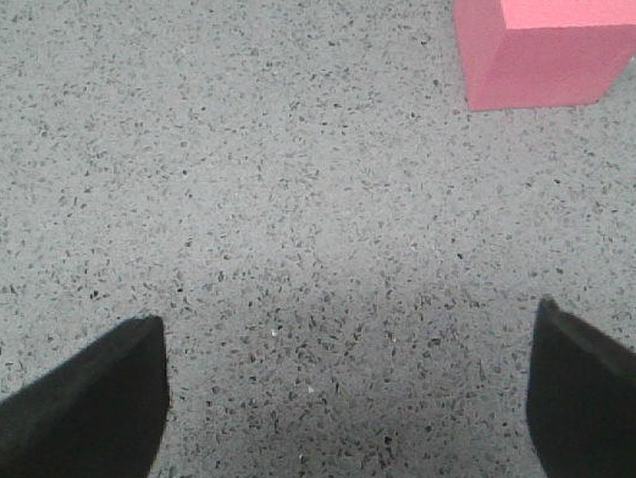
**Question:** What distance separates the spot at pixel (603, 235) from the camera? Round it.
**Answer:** I'd say 25 centimetres.

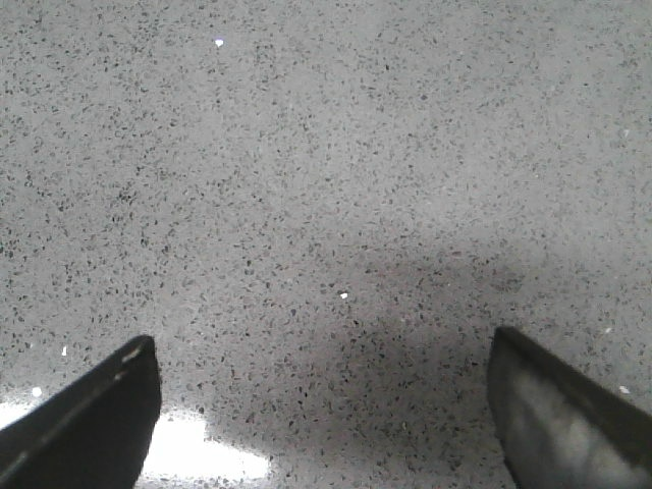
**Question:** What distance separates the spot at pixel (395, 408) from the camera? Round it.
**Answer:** I'd say 24 centimetres.

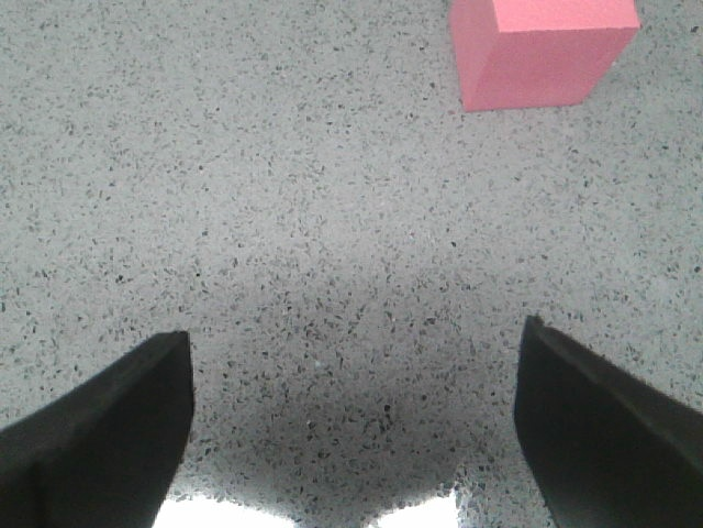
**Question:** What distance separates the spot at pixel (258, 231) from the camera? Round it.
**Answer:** I'd say 24 centimetres.

